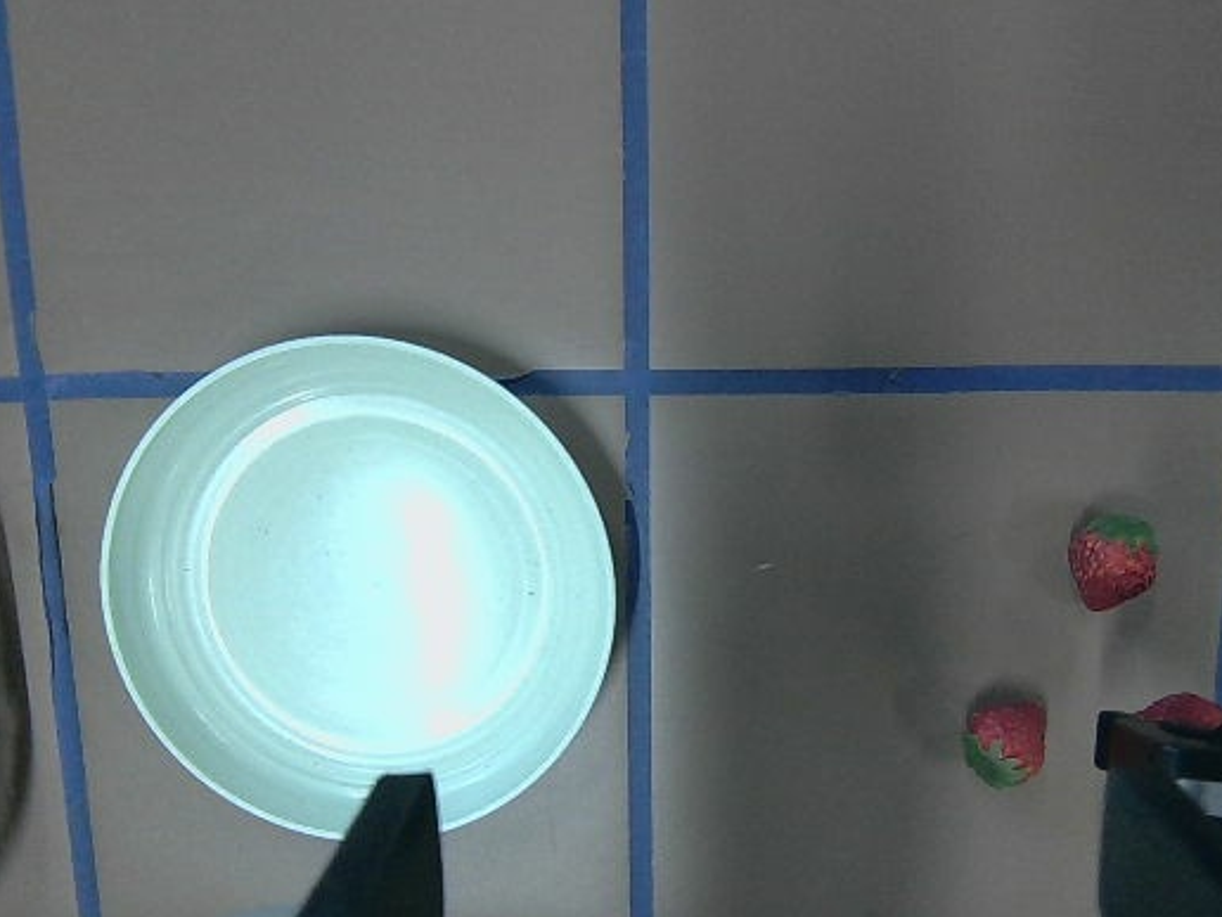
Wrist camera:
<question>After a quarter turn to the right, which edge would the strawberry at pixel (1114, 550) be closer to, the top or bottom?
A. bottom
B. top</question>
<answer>A. bottom</answer>
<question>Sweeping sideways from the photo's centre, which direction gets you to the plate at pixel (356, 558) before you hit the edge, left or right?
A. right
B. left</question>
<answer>B. left</answer>
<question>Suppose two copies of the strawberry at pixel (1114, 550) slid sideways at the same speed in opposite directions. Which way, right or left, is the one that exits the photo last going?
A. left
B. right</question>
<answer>A. left</answer>
